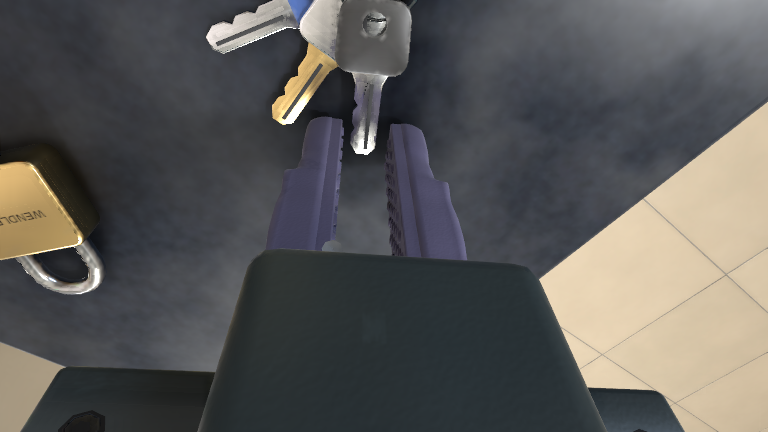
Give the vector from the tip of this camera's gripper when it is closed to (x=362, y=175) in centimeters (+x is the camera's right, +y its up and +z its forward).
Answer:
(-0.1, -1.0, 1.4)

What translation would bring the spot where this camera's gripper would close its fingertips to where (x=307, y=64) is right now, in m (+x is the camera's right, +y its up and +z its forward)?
(-0.017, 0.023, -0.014)

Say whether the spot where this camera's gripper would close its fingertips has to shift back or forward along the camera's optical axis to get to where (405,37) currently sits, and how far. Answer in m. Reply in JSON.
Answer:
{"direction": "back", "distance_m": 0.020}

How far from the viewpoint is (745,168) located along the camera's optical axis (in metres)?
1.25

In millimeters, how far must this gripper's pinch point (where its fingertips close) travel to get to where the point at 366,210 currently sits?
32

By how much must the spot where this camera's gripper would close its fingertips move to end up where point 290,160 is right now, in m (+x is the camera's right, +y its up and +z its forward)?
(-0.027, -0.005, 0.009)

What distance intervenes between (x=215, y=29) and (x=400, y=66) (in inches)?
2.27

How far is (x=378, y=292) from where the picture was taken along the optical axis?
0.152 ft

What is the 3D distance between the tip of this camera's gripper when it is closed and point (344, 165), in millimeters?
15

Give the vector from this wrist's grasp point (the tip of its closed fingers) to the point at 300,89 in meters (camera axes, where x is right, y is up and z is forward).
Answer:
(-0.020, 0.016, -0.010)

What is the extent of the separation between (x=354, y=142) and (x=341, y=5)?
4.4 centimetres

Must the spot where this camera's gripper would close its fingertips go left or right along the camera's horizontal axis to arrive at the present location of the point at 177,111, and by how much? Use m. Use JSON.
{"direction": "left", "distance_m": 0.063}

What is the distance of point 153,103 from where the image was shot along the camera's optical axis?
0.16 metres

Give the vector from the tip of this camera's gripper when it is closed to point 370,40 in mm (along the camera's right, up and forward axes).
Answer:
(3, 28, -20)

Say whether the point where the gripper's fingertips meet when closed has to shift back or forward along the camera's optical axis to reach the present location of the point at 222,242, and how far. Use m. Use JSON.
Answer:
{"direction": "forward", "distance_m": 0.029}

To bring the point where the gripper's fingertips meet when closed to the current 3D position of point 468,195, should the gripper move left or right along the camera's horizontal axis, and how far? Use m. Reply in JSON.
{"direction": "right", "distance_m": 0.039}

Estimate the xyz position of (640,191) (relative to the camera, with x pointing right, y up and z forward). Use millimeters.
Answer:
(100, 10, 189)

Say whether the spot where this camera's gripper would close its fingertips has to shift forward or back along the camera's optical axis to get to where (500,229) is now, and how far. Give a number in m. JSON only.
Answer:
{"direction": "forward", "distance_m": 0.030}

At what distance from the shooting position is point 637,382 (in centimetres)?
173.7
